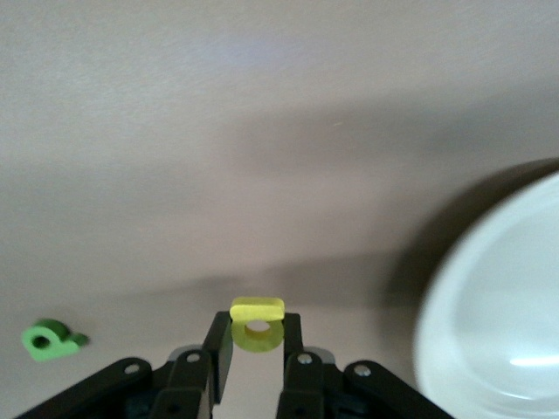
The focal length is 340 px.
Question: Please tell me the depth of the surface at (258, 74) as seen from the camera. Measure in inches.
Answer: Around 6.6 inches.

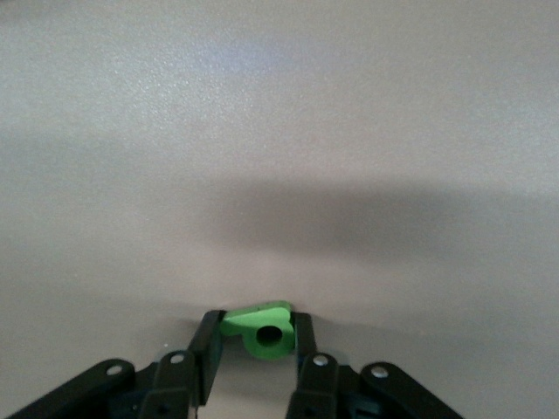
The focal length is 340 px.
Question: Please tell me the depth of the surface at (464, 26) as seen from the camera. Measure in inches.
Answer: Around 5.3 inches.

